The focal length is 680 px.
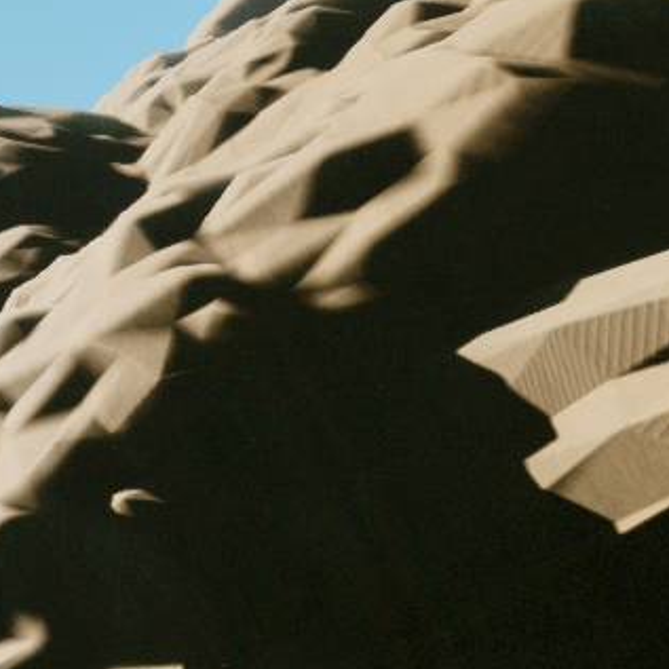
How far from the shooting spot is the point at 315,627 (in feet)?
17.8

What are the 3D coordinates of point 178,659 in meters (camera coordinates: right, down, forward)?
(-1.14, 2.46, 5.52)

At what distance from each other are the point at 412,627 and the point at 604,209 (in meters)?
3.56

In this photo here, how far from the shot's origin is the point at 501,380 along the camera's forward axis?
185 inches

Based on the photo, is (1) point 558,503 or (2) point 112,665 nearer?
(1) point 558,503

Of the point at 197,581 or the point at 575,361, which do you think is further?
the point at 197,581

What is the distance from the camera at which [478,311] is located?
533 centimetres

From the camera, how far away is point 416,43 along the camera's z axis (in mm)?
10010

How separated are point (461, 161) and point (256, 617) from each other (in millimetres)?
3960

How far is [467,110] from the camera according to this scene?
5.55 metres

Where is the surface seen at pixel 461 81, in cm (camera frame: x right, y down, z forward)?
(111, -220, 564)

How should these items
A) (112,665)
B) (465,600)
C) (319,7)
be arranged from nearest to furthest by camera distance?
(465,600) < (112,665) < (319,7)

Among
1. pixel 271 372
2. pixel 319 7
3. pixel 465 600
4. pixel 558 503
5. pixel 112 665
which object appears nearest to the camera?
pixel 558 503

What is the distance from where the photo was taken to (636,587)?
4.23 meters

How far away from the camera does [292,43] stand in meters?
12.8

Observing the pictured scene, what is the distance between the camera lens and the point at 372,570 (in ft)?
17.9

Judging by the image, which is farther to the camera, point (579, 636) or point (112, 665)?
point (112, 665)

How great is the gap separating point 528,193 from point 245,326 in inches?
102

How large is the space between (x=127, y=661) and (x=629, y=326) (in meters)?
4.71

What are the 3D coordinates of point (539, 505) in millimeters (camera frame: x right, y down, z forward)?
(1381, 1132, 4424)

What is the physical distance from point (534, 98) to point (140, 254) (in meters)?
3.94

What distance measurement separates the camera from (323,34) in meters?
12.9

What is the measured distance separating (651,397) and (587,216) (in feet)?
5.93
